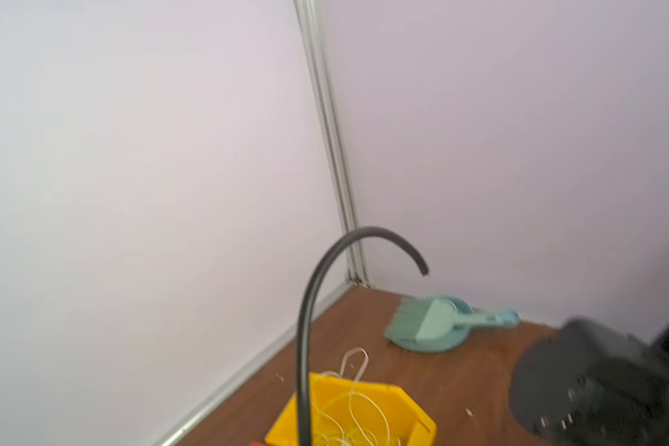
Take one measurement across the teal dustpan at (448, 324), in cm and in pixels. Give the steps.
Actual size ≈ 20.3 cm
Edge pixels: (389, 324), (516, 324)
Size in pixels = 516 - 389 = 127 px
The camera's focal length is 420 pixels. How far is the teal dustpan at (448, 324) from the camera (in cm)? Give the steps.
Distance = focal length * actual size / size in pixels = 420 * 20.3 / 127 = 67.1 cm
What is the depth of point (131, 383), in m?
0.649
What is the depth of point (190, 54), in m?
0.663
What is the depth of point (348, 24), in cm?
76.9
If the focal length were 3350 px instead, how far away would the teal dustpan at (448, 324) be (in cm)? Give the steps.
Distance = focal length * actual size / size in pixels = 3350 * 20.3 / 127 = 535.5 cm
